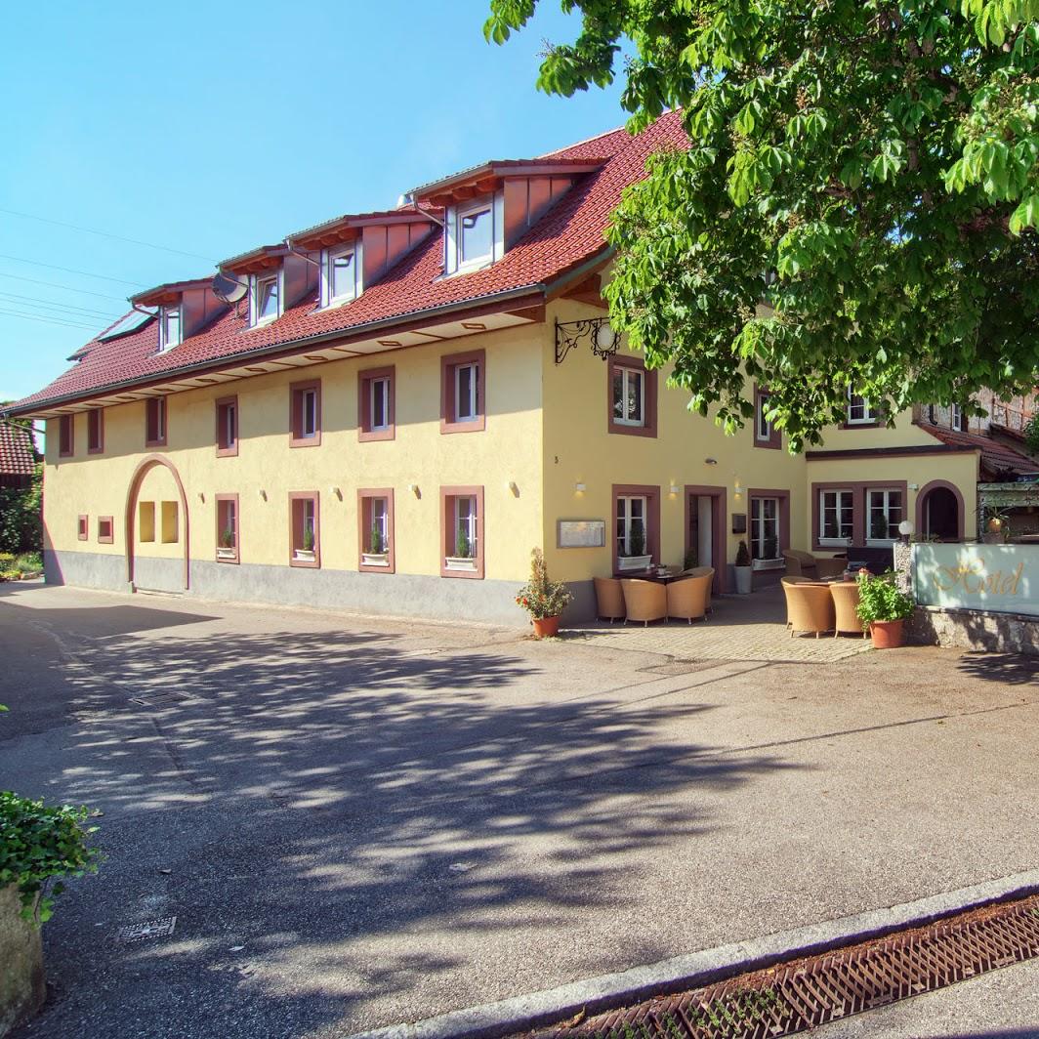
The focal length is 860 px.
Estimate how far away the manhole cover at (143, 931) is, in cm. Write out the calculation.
Edge pixels: (118, 936), (176, 924)
Actual size ≈ 26.8 cm
Apparent size = √((176 − 118)² + (936 − 924)²) = 59 px
Depth = focal length × actual size ÷ apparent size = 860 × 26.8 ÷ 59 = 390.6 cm
